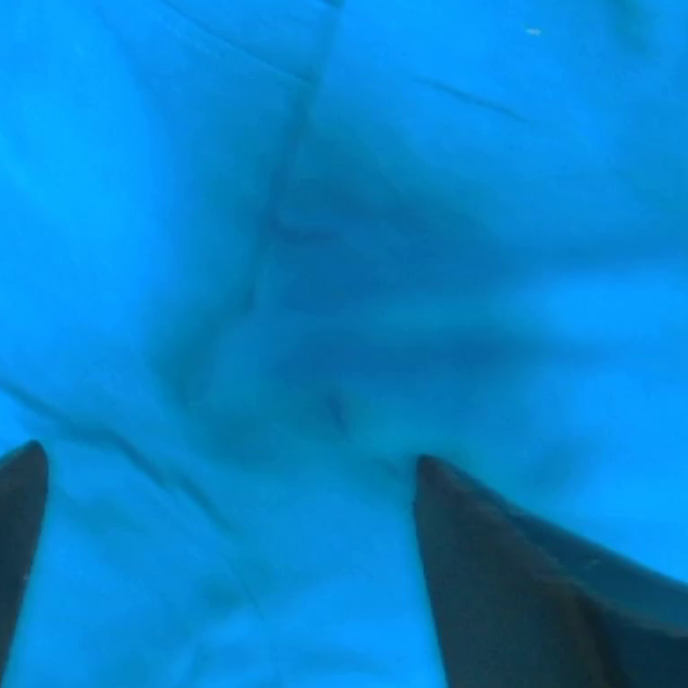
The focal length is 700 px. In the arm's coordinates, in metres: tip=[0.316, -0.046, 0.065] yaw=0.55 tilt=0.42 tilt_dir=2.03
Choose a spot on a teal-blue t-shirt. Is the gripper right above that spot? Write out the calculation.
Teal-blue t-shirt: at (252, 227)
Spot straight below the gripper: (230, 357)
Offset right in the image: about 0.006 m
Offset up in the image: about 0.037 m
Image right, in the arm's axes = (cos(yaw), sin(yaw)) = (cos(0.55), sin(0.55)) = (0.853, 0.523)
Image up, in the arm's axes = (-sin(yaw), cos(yaw)) = (-0.523, 0.853)
Move = offset right * image right + offset up * image up = 0.006 * (0.853, 0.523) + 0.037 * (-0.523, 0.853) = (-0.014, 0.035) m
New position = tip + move = (0.316, -0.046) + (-0.014, 0.035) = (0.302, -0.011) m
Length of the move = sqrt((-0.014)^2 + 0.035^2) = 0.038 m
Lined up (within 0.02 m)? 0.038 >= 0.02, so no
